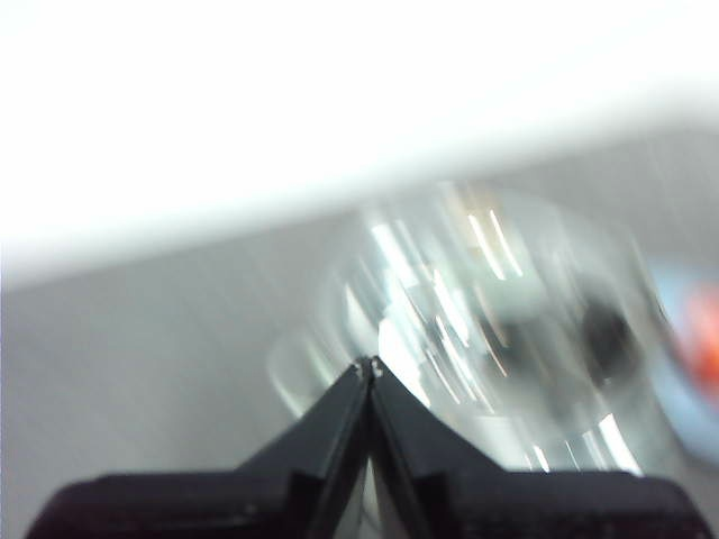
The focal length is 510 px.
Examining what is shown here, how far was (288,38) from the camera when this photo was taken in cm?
75.2

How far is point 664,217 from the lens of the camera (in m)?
0.713

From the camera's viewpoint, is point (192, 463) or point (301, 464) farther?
point (192, 463)

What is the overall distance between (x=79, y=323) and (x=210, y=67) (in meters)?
0.400

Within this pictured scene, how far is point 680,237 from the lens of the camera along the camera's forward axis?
0.676 m

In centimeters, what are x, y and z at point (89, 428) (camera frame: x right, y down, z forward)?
(-28.1, 16.0, 51.7)

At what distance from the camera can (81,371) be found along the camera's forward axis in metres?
0.601

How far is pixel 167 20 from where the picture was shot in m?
0.687

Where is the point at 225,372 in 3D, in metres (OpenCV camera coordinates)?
(-0.159, 0.114, 0.570)

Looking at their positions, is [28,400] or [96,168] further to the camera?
[96,168]

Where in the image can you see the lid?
[484, 313]

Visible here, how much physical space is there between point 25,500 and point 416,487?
51.8cm

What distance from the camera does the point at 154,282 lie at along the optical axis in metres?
0.770

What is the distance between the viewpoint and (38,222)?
2.449 feet

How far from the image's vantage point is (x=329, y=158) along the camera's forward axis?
0.851m

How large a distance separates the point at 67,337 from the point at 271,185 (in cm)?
36.5

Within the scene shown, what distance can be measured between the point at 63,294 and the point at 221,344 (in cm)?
32.1

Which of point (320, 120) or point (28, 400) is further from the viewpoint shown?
point (320, 120)
